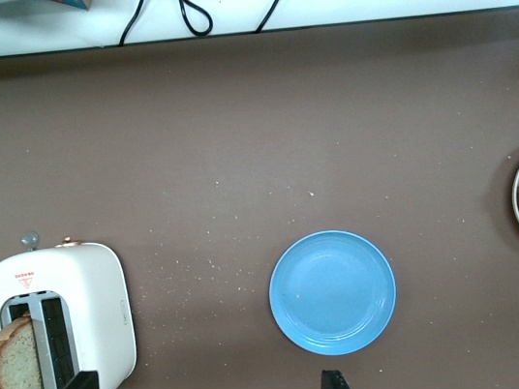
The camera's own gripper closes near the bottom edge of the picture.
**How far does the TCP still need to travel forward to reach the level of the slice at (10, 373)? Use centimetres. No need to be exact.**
The slice at (10, 373): 24 centimetres.

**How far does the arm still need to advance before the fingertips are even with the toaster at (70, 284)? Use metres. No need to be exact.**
Close to 0.29 metres.

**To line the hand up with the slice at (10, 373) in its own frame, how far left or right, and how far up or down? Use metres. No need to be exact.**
Move the gripper 0.24 metres to the left and 0.11 metres down.

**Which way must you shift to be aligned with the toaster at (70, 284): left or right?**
Left, as far as I can tell.

